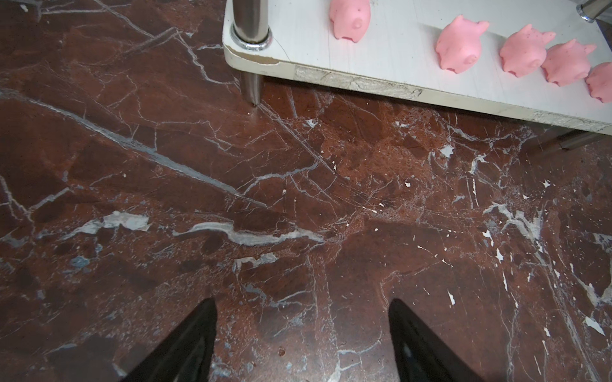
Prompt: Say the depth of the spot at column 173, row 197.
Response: about 18.1 cm

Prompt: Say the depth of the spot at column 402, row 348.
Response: about 8.2 cm

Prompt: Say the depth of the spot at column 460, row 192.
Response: about 25.2 cm

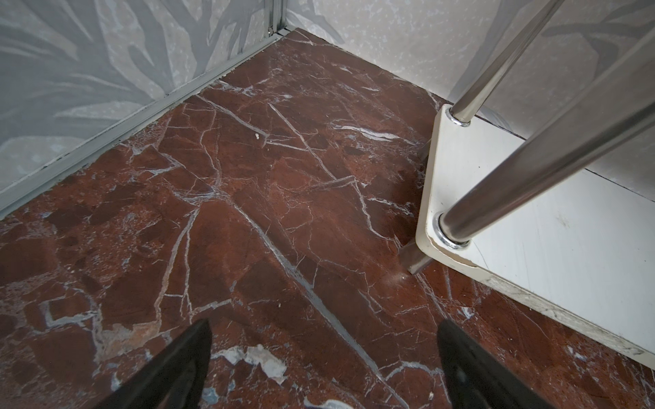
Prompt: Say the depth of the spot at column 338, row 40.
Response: about 47.2 cm

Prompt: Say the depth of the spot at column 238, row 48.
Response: about 44.2 cm

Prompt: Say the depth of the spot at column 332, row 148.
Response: about 29.3 cm

